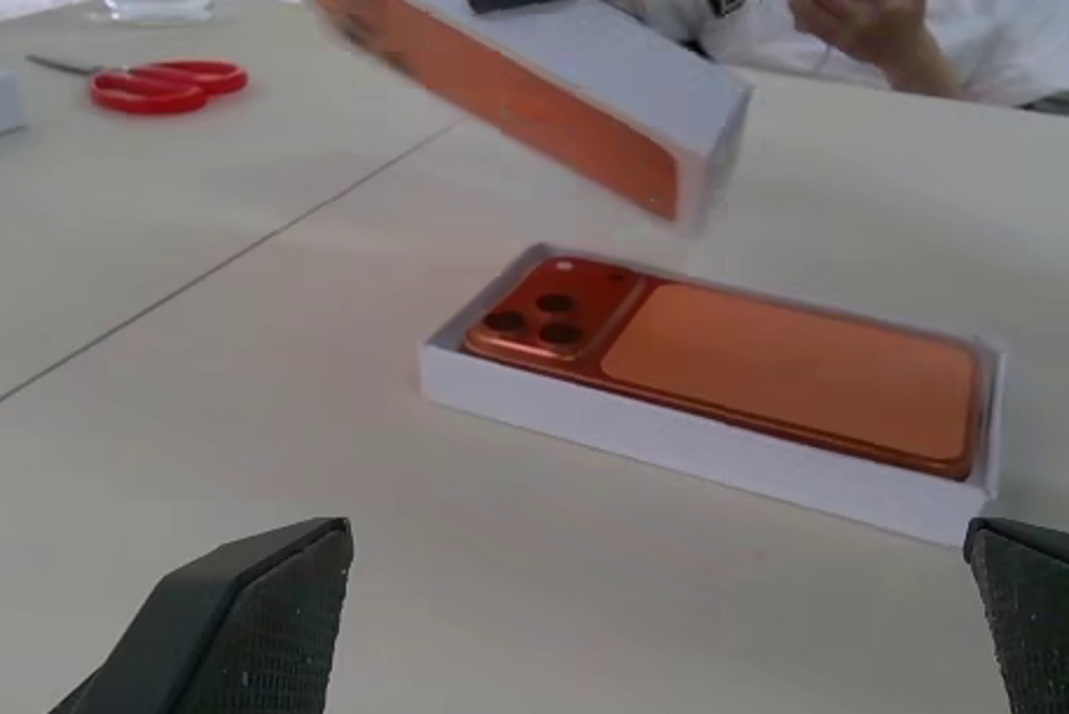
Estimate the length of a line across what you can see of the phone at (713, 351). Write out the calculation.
True size ≈ 15.5 cm
Edges: (502, 300), (979, 416)
Size in pixels = √((979 - 502)² + (416 - 300)²) = 491 px
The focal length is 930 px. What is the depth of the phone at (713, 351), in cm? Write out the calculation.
Depth = focal length × true size / size in pixels = 930 × 15.5 / 491 = 29.4 cm
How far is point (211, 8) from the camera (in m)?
0.708
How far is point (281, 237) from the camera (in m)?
0.392
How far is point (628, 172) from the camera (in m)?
0.266
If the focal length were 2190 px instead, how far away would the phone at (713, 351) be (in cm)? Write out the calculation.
Depth = focal length × true size / size in pixels = 2190 × 15.5 / 491 = 69.1 cm
